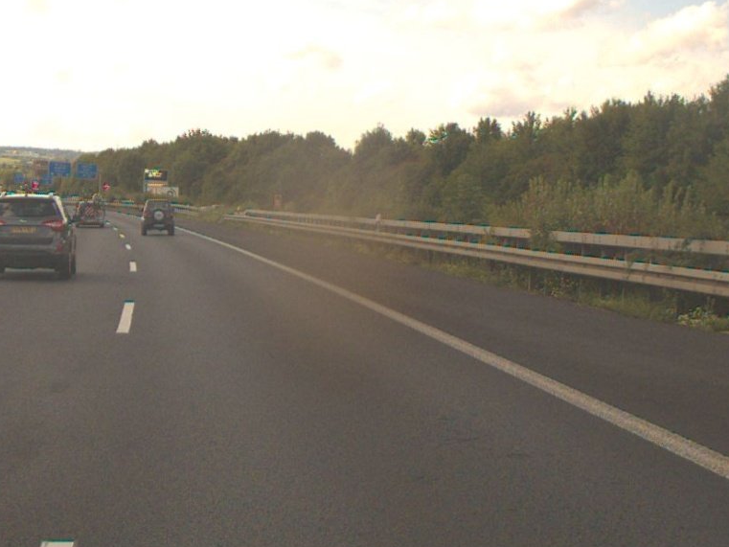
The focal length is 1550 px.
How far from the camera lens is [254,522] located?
7.68 meters

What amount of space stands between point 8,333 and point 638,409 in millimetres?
8419

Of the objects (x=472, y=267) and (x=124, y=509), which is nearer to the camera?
(x=124, y=509)

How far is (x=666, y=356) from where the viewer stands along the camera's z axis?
16848 mm

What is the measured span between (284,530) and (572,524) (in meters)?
1.42

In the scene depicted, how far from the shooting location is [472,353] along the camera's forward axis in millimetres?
16783

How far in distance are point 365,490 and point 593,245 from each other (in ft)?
71.9

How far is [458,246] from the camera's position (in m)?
40.3

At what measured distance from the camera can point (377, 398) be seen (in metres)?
12.6

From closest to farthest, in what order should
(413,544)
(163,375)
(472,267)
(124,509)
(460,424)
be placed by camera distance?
(413,544) → (124,509) → (460,424) → (163,375) → (472,267)

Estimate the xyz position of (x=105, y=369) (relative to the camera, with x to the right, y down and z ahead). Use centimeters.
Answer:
(-243, 86, 1445)

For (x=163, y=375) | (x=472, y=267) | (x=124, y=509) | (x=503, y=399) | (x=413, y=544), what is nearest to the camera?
(x=413, y=544)

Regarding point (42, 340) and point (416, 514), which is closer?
point (416, 514)

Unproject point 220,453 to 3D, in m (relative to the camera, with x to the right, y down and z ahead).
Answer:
(-0.89, 1.06, 9.52)

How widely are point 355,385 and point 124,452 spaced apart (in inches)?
166

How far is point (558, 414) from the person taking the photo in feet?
39.1

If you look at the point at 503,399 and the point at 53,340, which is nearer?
the point at 503,399

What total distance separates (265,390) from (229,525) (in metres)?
5.39

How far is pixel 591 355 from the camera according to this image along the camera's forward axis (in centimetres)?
1653

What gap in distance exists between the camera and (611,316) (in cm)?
2287

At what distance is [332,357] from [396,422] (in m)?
4.59

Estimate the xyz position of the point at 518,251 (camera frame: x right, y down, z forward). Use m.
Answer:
(3.30, -0.47, 34.21)

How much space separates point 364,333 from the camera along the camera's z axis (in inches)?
740
